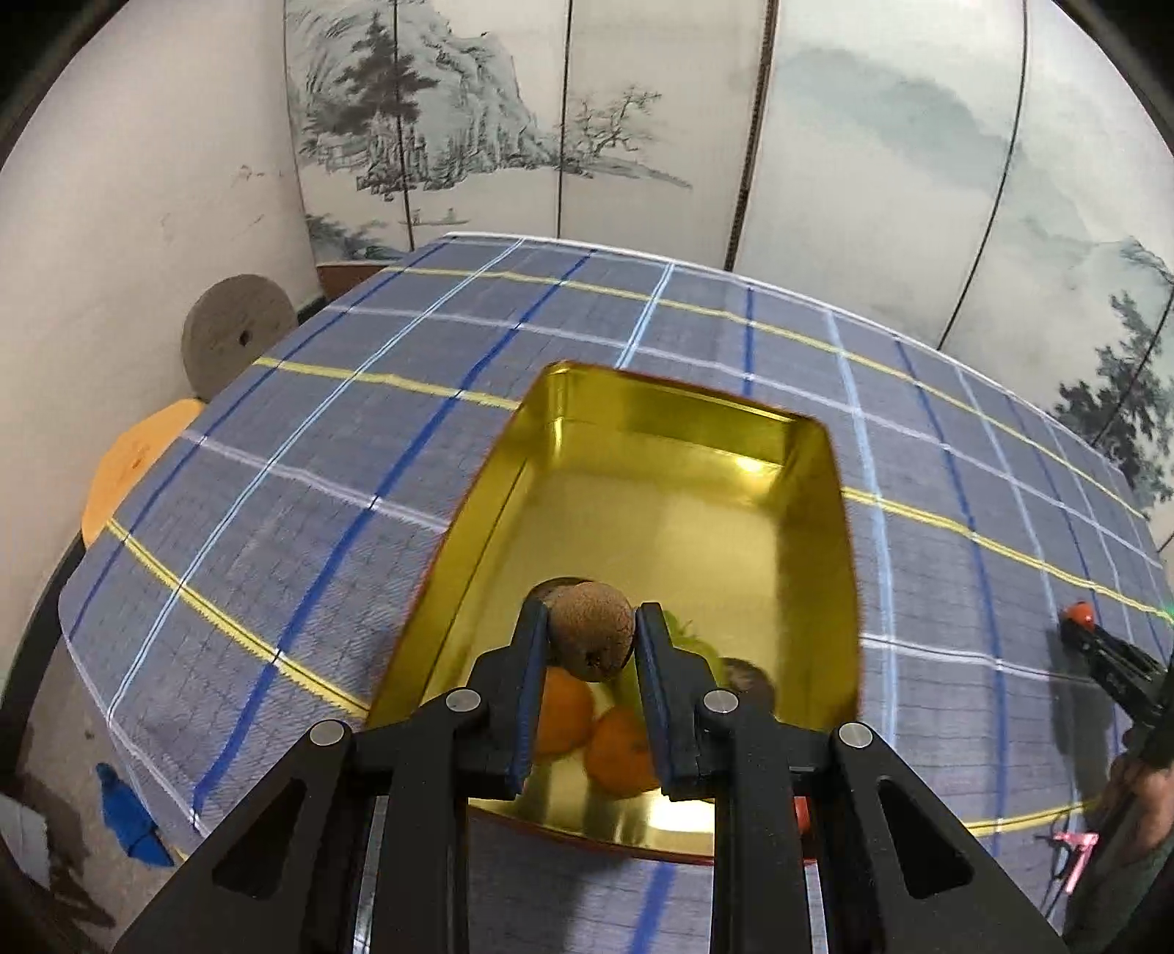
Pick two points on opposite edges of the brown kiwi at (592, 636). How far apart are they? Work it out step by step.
Actual size ≈ 2.7 cm
Edge pixels: (592, 581), (592, 681)
Size in the image = 681 - 581 = 100 px
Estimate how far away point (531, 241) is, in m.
0.546
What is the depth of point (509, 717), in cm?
7.3
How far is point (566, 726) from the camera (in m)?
0.153
